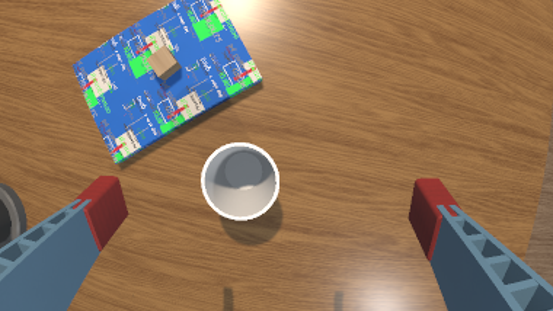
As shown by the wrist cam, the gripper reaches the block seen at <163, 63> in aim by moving up.
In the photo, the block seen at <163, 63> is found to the left of the gripper.
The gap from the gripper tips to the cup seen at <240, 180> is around 0.25 metres.
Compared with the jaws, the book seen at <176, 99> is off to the left.
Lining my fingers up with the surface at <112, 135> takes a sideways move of 0.19 metres to the left.
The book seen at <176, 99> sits 0.32 metres from the camera.
